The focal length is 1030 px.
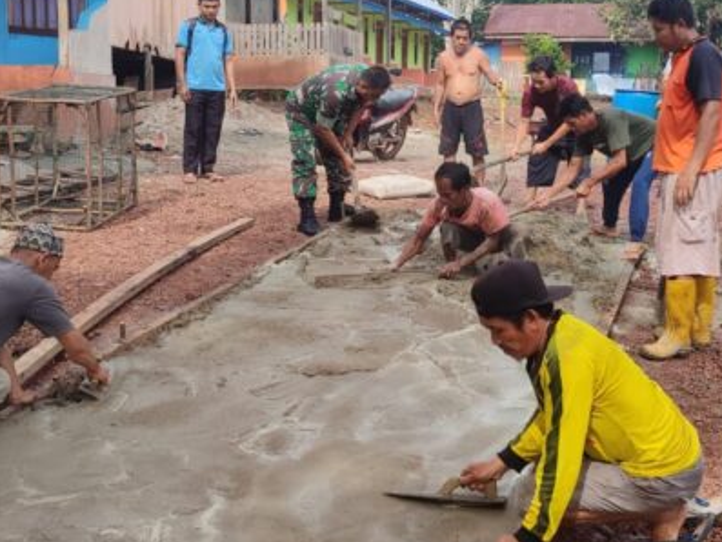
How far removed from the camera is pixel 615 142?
23.6 ft

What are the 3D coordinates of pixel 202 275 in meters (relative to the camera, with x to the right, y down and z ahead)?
(-1.04, 0.03, 6.76)

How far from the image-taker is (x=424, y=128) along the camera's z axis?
20.5 metres

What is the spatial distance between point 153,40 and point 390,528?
1288cm

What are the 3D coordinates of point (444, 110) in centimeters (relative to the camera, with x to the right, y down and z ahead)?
(78, -150, 956)

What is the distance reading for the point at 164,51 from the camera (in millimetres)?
15500

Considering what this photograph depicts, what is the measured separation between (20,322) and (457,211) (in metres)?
2.93

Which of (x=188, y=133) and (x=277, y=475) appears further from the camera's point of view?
(x=188, y=133)

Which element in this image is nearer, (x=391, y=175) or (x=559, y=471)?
(x=559, y=471)

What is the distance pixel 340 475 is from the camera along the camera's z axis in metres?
3.61

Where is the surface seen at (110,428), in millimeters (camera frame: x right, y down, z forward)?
(-985, 617, 4053)

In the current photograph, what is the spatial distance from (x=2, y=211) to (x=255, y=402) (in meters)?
4.39

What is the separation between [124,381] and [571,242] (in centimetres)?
401

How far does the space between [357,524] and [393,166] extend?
10071 mm

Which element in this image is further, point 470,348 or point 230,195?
point 230,195

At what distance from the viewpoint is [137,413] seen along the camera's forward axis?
422 cm

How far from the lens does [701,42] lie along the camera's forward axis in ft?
15.4

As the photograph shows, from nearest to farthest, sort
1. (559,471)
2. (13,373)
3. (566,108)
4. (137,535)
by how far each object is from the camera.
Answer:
1. (559,471)
2. (137,535)
3. (13,373)
4. (566,108)

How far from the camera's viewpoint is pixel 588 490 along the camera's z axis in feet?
9.78

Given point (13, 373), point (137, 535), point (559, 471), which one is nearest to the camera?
point (559, 471)

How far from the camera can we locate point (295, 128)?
7.65 metres

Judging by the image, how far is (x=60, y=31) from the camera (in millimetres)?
12086

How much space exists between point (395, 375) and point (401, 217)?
14.3ft
